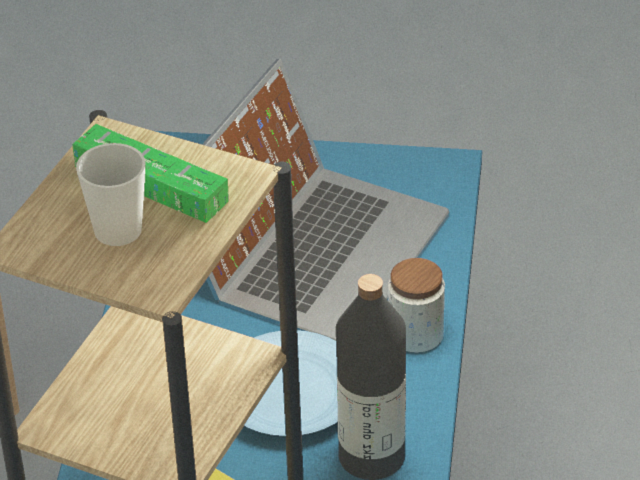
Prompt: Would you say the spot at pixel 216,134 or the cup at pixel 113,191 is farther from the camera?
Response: The spot at pixel 216,134, by depth.

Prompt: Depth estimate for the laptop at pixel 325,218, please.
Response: About 3.22 m from the camera.

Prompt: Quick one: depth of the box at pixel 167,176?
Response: Roughly 2.37 m.

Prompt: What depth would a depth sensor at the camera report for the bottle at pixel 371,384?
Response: It's roughly 2.73 m from the lens.

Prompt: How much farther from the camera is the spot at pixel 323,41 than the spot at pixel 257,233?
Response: 1.86 m.

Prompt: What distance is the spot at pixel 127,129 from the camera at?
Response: Roughly 2.48 m from the viewpoint.

